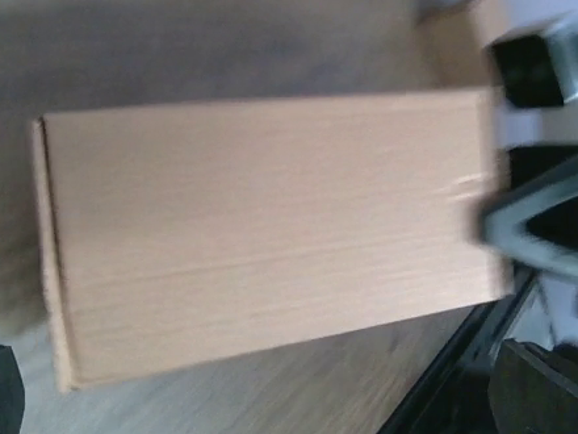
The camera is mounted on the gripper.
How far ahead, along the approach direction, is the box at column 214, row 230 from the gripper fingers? 0.084 metres
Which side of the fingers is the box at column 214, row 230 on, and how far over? left by 0.014 metres
